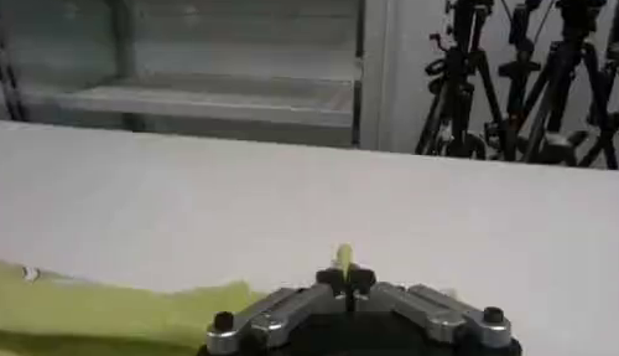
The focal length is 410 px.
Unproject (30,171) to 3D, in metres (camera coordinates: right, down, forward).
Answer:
(-0.357, -0.008, 0.545)

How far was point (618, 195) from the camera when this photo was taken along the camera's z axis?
457 millimetres

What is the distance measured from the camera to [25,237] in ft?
1.29

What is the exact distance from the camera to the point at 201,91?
128.6cm

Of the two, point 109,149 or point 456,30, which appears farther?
point 456,30

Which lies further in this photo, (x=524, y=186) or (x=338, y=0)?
(x=338, y=0)

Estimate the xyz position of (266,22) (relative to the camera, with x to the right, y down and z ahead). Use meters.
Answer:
(-0.139, -0.510, 1.380)

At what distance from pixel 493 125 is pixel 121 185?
0.92m

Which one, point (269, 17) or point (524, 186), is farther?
point (269, 17)

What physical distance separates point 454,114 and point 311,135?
579 millimetres

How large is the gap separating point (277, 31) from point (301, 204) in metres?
1.06

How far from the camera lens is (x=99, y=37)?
1.43 m

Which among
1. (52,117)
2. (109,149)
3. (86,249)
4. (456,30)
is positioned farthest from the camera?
(52,117)

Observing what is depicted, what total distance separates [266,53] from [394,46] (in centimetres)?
44.6

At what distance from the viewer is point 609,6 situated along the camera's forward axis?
1.16m

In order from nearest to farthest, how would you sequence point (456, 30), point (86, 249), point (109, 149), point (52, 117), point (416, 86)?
point (86, 249), point (109, 149), point (456, 30), point (52, 117), point (416, 86)

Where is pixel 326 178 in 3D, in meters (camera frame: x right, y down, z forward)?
(0.022, 0.000, 0.514)

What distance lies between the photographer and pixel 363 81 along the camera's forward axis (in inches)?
35.80

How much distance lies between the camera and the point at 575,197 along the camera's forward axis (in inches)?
17.81

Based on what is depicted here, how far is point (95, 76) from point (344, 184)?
1.25 meters

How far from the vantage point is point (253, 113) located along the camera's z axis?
1103mm

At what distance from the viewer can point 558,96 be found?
104.0 centimetres

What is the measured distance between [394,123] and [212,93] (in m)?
0.67
